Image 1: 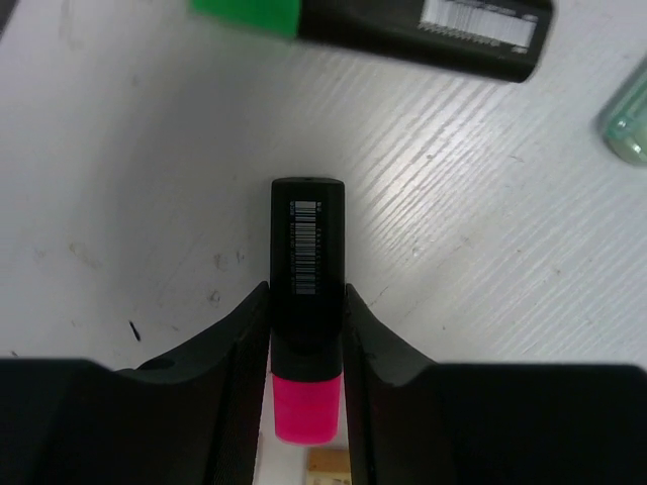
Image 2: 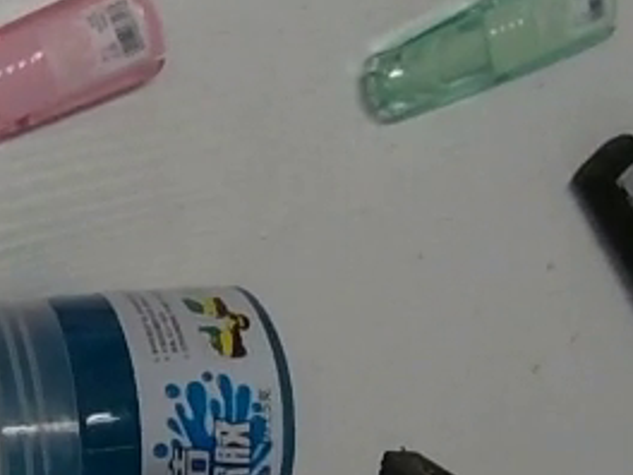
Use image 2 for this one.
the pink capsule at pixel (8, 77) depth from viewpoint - 0.231 m
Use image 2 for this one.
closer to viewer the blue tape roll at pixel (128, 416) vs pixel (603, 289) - the blue tape roll at pixel (128, 416)
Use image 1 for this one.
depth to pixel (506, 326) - 0.156 m
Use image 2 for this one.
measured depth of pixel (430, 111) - 0.304 m
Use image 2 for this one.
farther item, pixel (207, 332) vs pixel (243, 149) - pixel (243, 149)
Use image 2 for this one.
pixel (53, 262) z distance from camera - 0.252 m
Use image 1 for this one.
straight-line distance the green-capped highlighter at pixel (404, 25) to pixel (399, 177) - 0.047 m
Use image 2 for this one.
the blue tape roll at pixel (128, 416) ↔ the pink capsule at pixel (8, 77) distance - 0.091 m
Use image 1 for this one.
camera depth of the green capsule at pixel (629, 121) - 0.121 m
